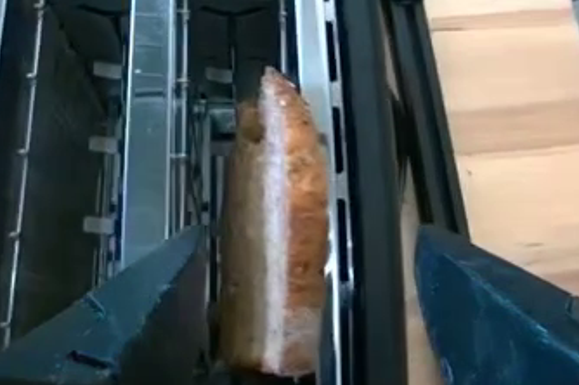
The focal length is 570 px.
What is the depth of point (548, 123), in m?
0.357
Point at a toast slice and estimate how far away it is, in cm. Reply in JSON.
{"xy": [274, 226], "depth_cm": 14.2}
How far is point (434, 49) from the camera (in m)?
0.362
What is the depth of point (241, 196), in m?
0.150
